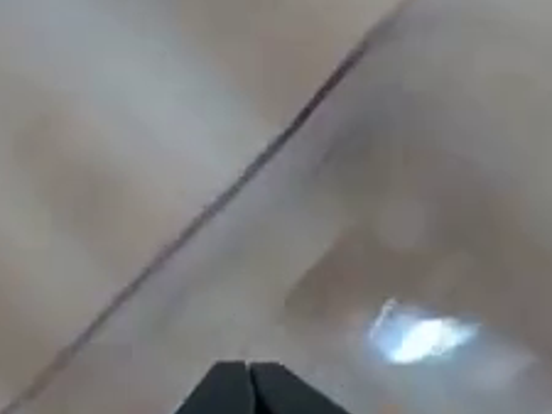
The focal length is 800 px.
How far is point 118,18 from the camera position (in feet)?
0.878

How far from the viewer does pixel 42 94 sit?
26.9 cm

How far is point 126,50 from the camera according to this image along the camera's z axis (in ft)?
0.878

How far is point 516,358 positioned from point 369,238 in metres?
0.062

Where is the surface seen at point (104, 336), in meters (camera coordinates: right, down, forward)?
(-0.060, 0.045, 0.270)

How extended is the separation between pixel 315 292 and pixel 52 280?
9.0 centimetres

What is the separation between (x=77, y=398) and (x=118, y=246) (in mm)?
56

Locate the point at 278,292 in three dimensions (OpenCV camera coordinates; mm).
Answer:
(0, 29, 269)

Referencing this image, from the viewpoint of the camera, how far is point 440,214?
10.50 inches

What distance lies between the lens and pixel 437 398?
0.268 m

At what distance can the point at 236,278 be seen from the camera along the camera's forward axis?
269 millimetres

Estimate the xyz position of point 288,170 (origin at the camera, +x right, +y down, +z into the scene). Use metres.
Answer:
(0.003, -0.012, 0.268)

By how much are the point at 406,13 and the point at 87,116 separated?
0.109m

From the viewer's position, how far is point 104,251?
0.270 m

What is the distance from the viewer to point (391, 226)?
267mm

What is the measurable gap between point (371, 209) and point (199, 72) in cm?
7.3

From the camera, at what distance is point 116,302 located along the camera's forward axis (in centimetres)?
27.0

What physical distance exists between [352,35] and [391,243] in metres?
0.069
